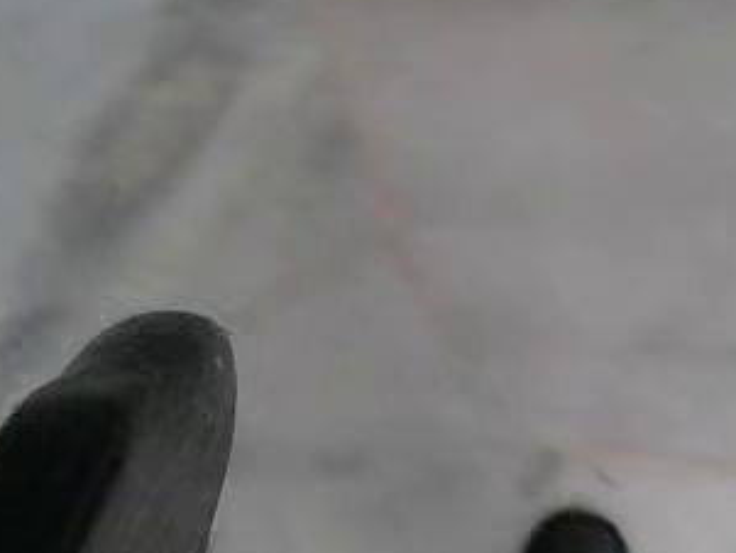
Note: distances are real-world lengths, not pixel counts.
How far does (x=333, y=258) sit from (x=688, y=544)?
28.9cm

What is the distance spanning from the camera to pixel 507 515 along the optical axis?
24.75 inches

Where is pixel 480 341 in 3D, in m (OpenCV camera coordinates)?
(0.071, 0.041, 0.634)

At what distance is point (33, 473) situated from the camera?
6.7cm

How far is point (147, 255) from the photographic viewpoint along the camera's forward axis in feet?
2.25

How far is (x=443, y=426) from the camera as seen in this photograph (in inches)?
25.13

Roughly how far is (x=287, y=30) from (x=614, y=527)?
0.40 meters

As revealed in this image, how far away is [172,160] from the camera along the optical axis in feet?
2.26

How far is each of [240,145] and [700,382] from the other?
34.0 centimetres

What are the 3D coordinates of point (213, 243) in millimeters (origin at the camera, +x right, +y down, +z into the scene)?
(-106, -23, 672)

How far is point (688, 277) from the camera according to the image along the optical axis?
0.61m

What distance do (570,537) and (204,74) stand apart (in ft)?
1.30

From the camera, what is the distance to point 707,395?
60.6cm

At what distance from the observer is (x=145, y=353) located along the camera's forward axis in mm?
86

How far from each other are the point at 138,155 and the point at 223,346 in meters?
0.62

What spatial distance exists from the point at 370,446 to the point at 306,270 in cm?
12.3

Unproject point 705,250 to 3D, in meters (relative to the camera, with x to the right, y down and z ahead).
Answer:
(0.211, -0.017, 0.612)

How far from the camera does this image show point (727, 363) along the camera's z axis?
0.60 metres
